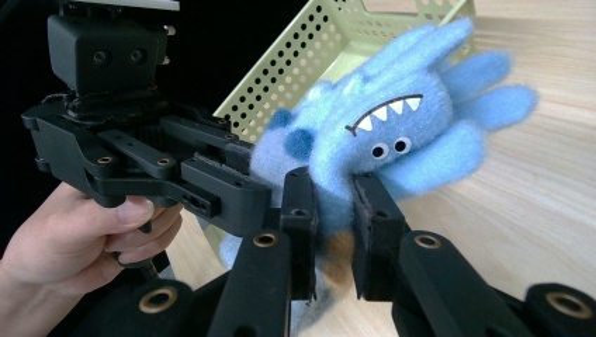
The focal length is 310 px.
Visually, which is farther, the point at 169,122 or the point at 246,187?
the point at 169,122

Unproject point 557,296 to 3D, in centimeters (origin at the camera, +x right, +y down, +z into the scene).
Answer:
(4.5, 2.2, 5.2)

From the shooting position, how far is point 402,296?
2.63 inches

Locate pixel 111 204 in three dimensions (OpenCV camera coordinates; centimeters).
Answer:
(-8.3, 1.6, 13.5)

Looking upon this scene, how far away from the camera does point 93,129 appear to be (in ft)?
0.48

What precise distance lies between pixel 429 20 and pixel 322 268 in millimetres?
283

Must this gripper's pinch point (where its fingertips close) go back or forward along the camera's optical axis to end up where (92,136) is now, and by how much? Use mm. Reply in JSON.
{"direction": "forward", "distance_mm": 27}

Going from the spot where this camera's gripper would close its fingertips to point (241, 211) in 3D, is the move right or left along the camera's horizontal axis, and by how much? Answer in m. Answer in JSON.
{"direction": "left", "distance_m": 0.031}

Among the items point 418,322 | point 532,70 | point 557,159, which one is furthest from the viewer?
point 532,70

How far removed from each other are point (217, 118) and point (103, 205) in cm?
7.8

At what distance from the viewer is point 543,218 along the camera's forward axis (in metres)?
0.20

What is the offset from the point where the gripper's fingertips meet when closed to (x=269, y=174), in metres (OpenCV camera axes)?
(-0.020, -0.004, 0.005)

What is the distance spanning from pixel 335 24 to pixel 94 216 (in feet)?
1.20

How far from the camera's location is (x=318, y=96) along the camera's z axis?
0.12 metres

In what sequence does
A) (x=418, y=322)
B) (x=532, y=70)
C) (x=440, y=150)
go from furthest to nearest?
(x=532, y=70)
(x=440, y=150)
(x=418, y=322)

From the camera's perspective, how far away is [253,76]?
38.1 cm

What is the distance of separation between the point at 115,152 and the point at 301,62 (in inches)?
12.28

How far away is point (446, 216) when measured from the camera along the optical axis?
0.24 meters

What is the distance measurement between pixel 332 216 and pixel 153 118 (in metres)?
0.13

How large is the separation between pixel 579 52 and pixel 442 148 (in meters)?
0.25

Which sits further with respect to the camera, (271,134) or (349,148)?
(271,134)

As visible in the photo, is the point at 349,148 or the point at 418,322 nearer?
the point at 418,322

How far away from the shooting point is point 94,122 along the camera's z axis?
0.15 m

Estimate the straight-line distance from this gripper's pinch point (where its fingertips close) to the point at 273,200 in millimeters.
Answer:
19

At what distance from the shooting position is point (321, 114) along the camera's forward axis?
10.8cm

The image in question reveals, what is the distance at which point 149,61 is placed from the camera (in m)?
0.18

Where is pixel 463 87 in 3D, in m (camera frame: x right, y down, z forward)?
(0.051, -0.025, 0.093)
